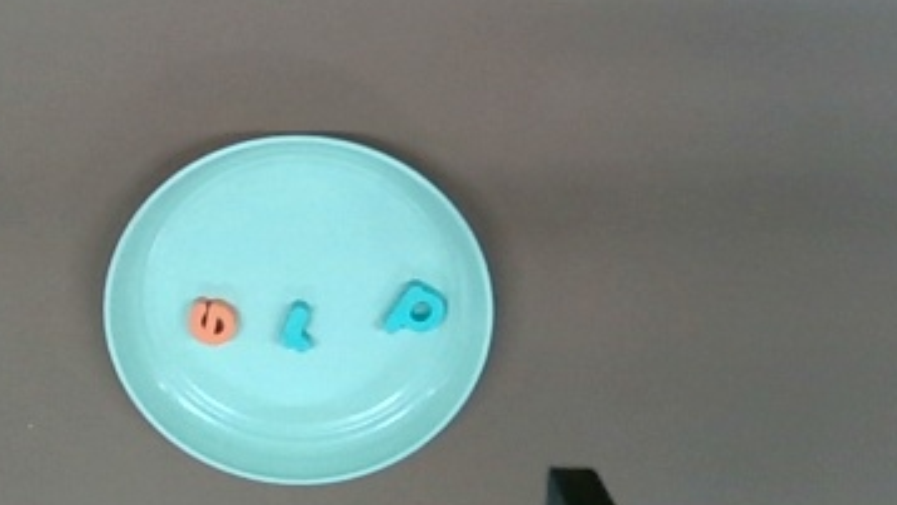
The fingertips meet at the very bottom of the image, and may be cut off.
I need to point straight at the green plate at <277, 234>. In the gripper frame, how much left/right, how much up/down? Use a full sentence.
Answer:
It's 14mm to the left and 31mm down in the gripper's frame.
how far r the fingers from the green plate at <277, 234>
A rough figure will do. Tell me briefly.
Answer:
Distance from the fingertips to the green plate at <277, 234>: 339mm.
